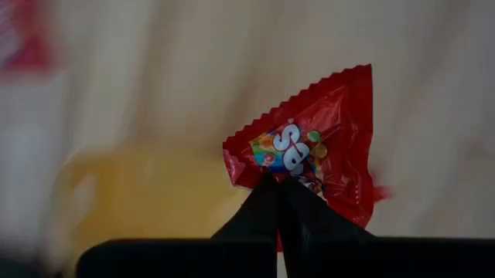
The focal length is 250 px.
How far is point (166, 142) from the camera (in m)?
0.224
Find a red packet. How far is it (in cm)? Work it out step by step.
Position in the image: (306, 142)
Opposite edges: (223, 149), (369, 145)
Span in pixels = sqrt((369 - 223)**2 + (149 - 145)**2) = 146 px
Physical span ~ 6.0 cm
Distance from the camera = focal length * physical span / span in pixels = 250 * 6.0 / 146 = 10.3 cm
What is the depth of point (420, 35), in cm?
18.4
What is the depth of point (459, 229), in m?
0.210
